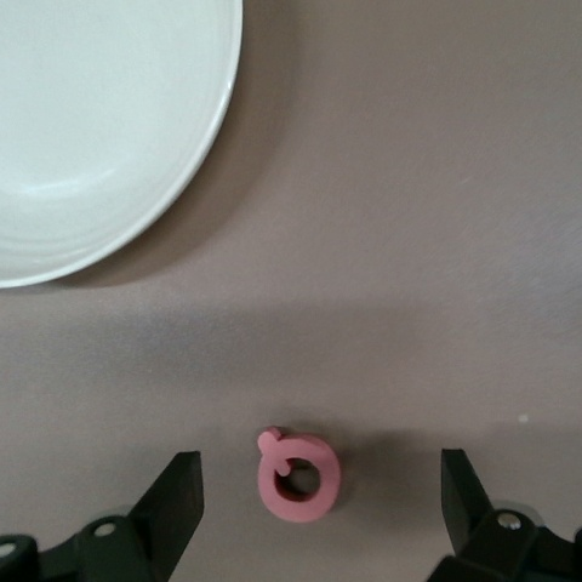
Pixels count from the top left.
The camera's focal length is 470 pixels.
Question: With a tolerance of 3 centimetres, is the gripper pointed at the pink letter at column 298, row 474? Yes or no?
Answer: yes

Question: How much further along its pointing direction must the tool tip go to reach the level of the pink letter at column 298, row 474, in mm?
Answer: 24

